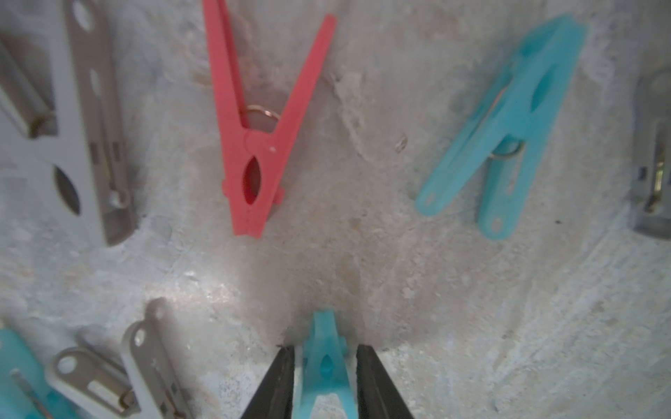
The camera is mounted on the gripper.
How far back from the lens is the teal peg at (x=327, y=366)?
Approximately 8.4 centimetres.
